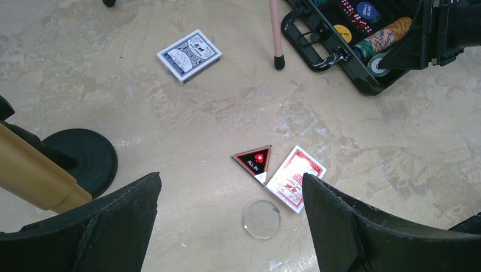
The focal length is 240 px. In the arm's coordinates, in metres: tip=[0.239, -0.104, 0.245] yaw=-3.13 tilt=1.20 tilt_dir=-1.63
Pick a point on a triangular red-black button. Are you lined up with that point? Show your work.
Triangular red-black button: pixel (253, 160)
Where the gripper would land if it went straight down: (209, 206)
Offset right in the picture ≈ 0.066 m
Offset up in the picture ≈ 0.073 m
Picture right, in the arm's axes = (cos(yaw), sin(yaw)) = (cos(-3.13), sin(-3.13)) = (-1.000, -0.012)
Picture up, in the arm's axes = (-sin(yaw), cos(yaw)) = (0.012, -1.000)
Move = offset right · picture right + offset up · picture up = 0.066 · (-1.000, -0.012) + 0.073 · (0.012, -1.000) = (-0.065, -0.074) m
Target = tip + move = (0.239, -0.104) + (-0.065, -0.074) = (0.174, -0.178) m
Distance to move = √((-0.065)² + (-0.074)²) = 0.098 m
Lined up (within 0.02 m)? 0.098 ≥ 0.02, so no
